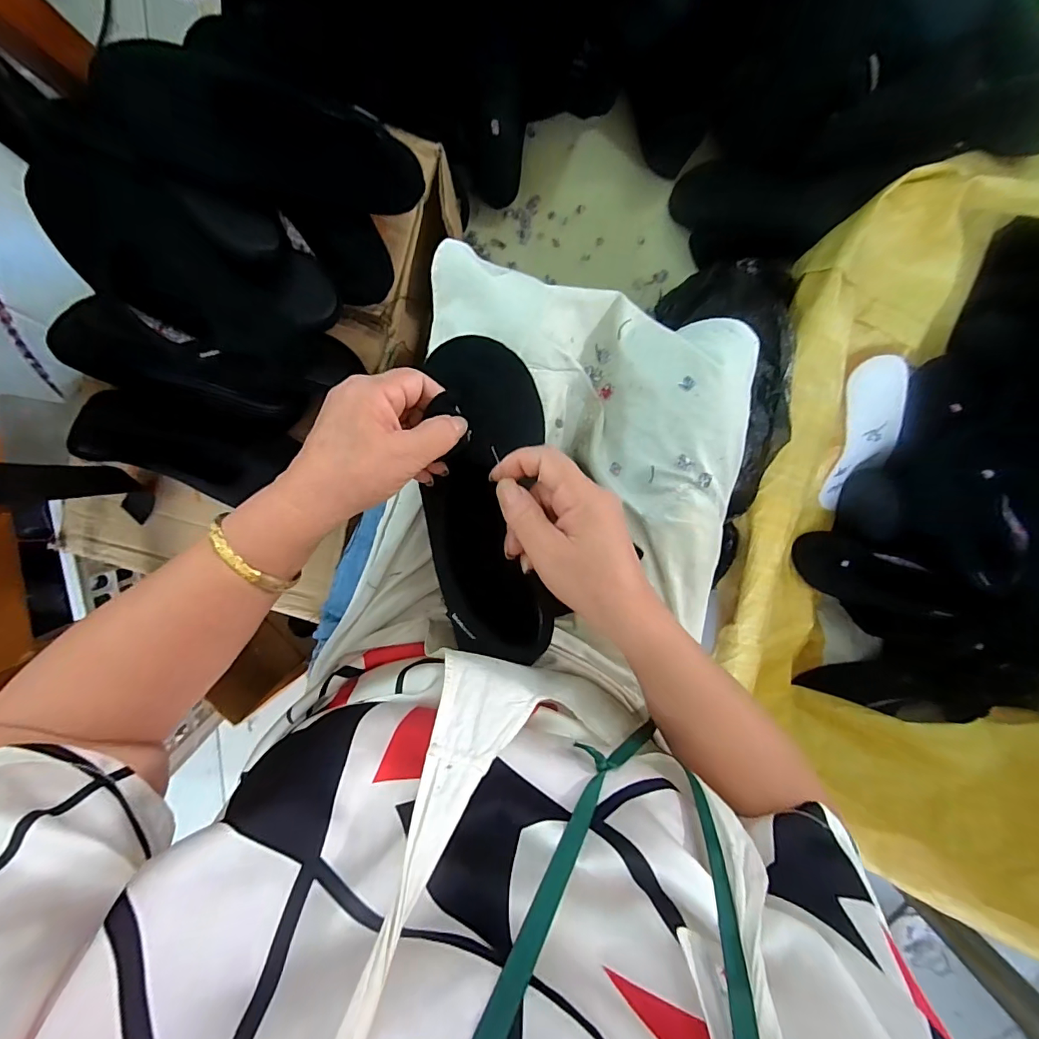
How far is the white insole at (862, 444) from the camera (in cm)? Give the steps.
Edges: (871, 356), (833, 511)
Real span across the line of sight: about 24.5 cm
Span in the image = sqrt((871 - 833)^2 + (511 - 356)^2) = 160 px
Focal length: about 470 px
Distance = focal length * real span / span in the image = 470 * 24.5 / 160 = 72.0 cm
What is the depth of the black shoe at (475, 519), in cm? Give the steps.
Edges: (468, 335), (512, 663)
Real span across the line of sight: about 23.5 cm
Span in the image = sqrt((512 - 468)^2 + (663 - 335)^2) = 331 px
Distance = focal length * real span / span in the image = 470 * 23.5 / 331 = 33.4 cm
